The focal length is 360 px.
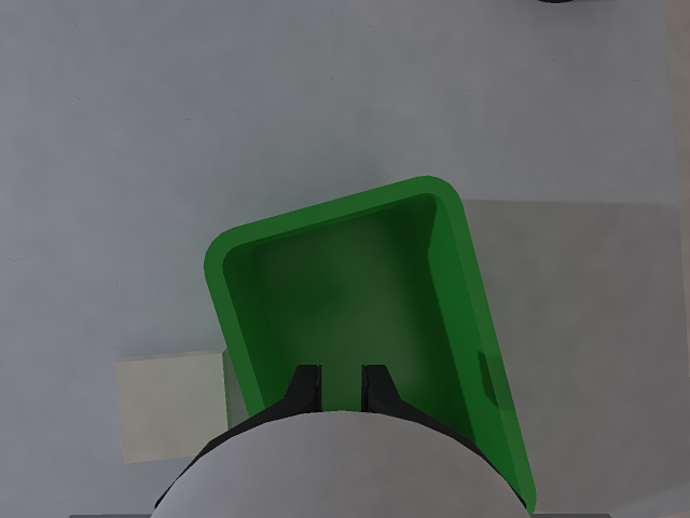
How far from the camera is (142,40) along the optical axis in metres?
0.216

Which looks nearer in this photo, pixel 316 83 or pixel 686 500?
pixel 316 83

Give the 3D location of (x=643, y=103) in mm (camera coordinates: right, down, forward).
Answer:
(211, -110, 252)

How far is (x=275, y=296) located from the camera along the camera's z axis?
228 millimetres

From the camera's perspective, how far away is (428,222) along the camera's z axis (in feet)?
0.612

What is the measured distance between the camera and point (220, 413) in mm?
221

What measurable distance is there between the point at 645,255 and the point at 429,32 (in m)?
0.219

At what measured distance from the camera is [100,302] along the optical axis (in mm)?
220

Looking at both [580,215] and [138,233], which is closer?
[138,233]

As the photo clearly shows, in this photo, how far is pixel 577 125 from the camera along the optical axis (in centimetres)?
24.8

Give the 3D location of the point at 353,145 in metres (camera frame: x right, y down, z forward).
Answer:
(0.005, -0.074, 0.232)

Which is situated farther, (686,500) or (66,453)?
(686,500)

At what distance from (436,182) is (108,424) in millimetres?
244

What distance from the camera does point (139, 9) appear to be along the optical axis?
215mm

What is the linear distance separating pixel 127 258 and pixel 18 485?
0.156 m

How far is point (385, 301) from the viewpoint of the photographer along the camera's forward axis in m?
0.236

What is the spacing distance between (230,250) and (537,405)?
0.239 m
